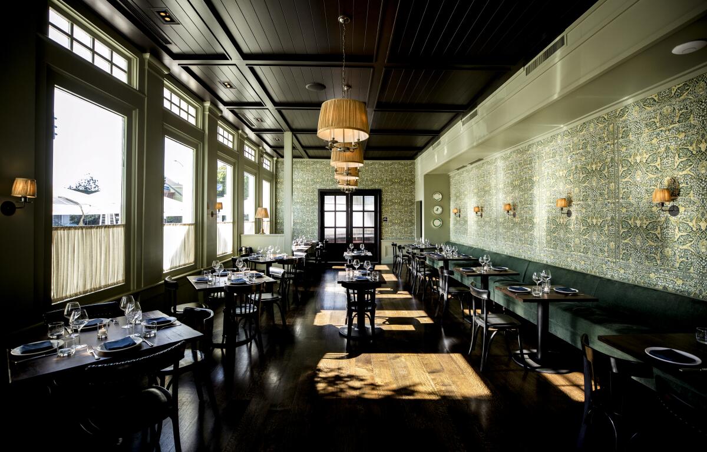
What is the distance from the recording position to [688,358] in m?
2.25

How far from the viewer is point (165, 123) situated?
5.53 metres

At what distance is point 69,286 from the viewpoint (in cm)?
368

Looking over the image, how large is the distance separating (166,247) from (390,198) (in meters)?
8.42

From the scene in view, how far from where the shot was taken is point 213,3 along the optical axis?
145 inches

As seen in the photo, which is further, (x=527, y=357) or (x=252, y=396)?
(x=527, y=357)

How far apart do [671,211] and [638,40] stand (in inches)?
81.0

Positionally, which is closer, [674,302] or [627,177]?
[674,302]

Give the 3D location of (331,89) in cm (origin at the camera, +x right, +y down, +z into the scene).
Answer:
(-39, -241, 600)

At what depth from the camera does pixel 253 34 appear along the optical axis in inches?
169

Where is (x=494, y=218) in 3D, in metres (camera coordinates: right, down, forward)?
(3.51, -0.20, 8.46)

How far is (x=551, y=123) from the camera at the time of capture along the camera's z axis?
5484mm

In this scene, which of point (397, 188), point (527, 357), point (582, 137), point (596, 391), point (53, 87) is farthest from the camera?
point (397, 188)

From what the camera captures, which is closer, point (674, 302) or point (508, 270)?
point (674, 302)

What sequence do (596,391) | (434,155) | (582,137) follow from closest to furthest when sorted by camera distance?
(596,391) < (582,137) < (434,155)

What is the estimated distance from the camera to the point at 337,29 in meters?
4.15

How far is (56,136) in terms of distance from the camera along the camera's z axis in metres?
3.48

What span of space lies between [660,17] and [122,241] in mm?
6201

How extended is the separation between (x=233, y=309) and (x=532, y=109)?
4907mm

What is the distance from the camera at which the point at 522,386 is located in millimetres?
3479

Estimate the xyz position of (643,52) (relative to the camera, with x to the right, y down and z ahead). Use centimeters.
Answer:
(265, -159, 311)

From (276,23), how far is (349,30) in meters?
0.89

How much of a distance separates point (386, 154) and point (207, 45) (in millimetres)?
7809
